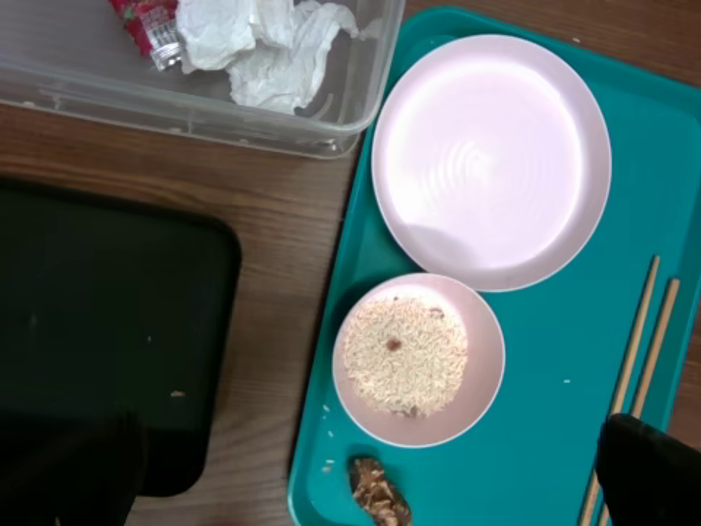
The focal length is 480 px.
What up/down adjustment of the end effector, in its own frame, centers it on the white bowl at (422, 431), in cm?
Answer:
18.5 down
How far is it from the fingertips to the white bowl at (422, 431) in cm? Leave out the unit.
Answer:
26.1
